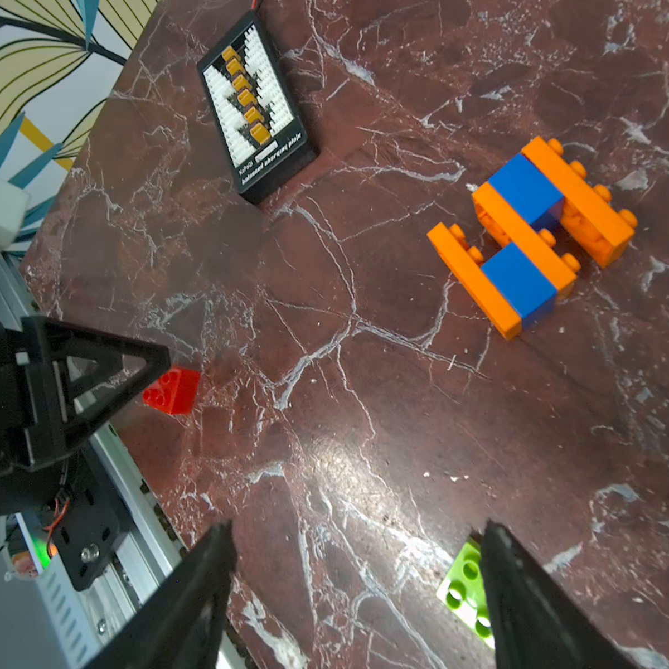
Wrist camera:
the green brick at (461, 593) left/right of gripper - right
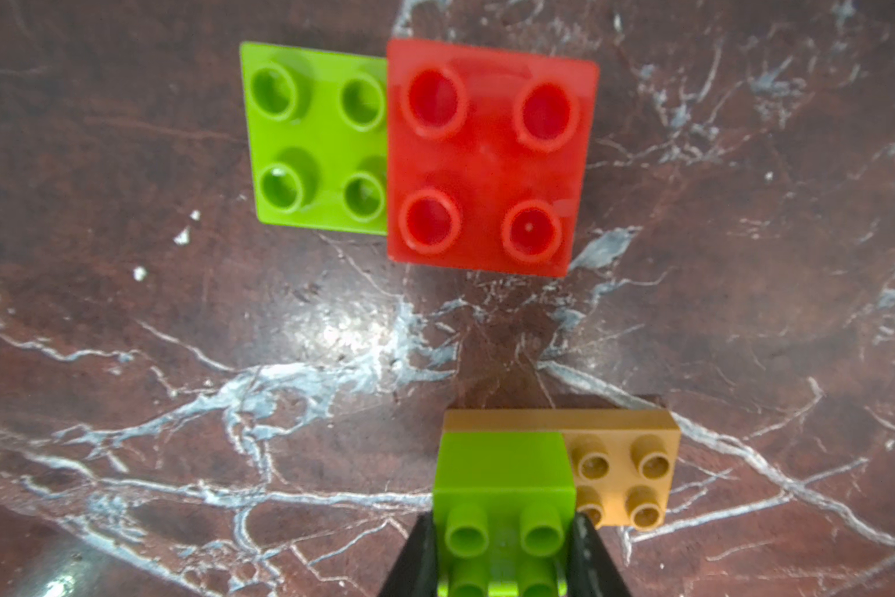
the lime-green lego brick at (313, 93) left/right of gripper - left
